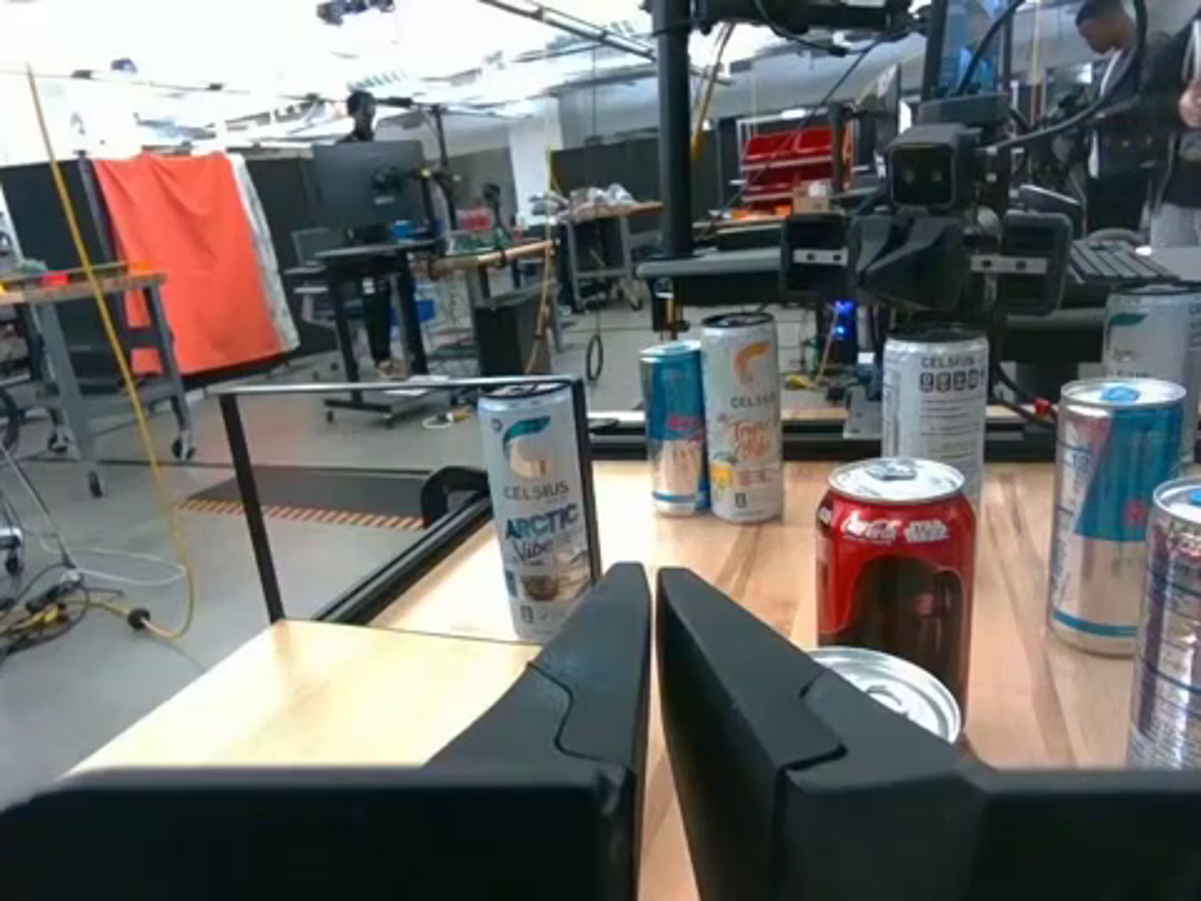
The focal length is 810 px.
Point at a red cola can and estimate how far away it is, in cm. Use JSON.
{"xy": [896, 521], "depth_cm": 32.1}
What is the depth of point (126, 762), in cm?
34.7
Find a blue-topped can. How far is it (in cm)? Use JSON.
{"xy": [674, 361], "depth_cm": 61.7}
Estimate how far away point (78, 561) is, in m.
3.133
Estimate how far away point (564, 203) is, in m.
5.114
